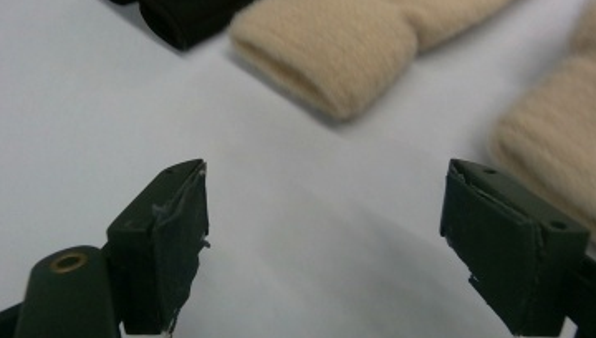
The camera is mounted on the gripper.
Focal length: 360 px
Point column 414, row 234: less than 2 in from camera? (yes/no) no
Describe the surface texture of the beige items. They have a soft, fuzzy, terry-like fabric texture.
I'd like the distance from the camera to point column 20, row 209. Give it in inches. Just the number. 5.5
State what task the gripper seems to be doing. Probably reaching to pick up fabric items
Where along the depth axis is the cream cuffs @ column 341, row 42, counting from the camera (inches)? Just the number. 5.8
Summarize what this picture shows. A dark two-fingered gripper is open over a pale surface, with fuzzy beige fabric items and a black item lying beyond it.
